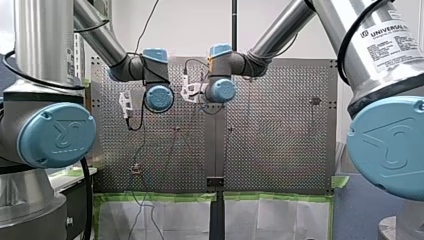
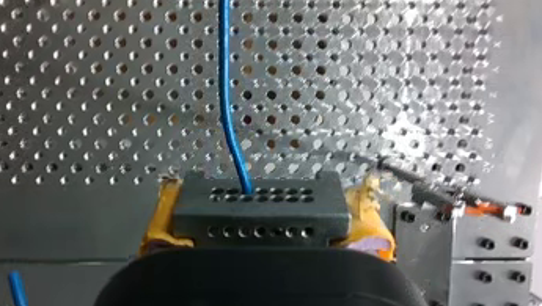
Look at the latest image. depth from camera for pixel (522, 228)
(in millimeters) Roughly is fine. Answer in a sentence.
It's about 409 mm away.
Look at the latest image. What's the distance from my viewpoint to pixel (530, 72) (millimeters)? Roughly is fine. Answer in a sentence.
Pixel (530, 72) sits about 397 mm away.
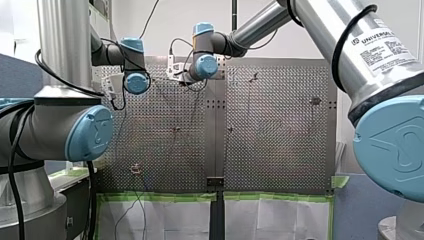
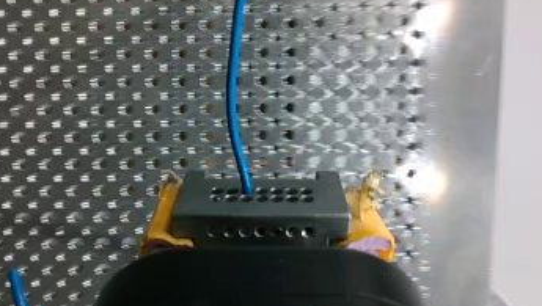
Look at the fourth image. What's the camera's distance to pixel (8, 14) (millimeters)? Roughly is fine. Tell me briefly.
Somewhere near 343 mm.
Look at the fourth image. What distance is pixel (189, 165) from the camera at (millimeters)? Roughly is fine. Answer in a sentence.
I'd estimate 349 mm.
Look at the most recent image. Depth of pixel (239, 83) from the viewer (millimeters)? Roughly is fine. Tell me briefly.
Depth: 346 mm.
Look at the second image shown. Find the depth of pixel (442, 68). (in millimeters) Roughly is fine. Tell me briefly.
Looks like 393 mm.
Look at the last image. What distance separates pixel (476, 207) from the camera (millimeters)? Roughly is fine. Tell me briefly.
About 350 mm from the camera.
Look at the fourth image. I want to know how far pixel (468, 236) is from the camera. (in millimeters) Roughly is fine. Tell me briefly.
Approximately 351 mm.
